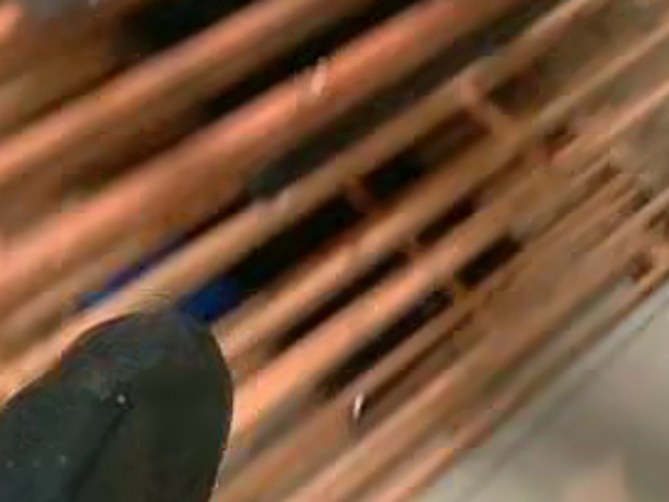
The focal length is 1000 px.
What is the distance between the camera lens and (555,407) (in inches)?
33.39

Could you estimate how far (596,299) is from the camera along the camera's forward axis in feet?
2.905

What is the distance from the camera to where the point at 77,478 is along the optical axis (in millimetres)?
70

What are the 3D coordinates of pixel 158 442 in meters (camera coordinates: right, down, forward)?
(-0.014, 0.016, 0.083)

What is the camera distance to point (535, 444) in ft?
2.737

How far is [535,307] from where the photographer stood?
0.855m

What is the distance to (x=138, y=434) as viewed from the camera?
0.260ft

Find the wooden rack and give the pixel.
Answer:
(403, 131)

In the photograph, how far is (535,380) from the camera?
857mm

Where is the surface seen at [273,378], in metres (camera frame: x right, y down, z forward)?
(-0.024, 0.054, 0.422)

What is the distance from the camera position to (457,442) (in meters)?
0.832
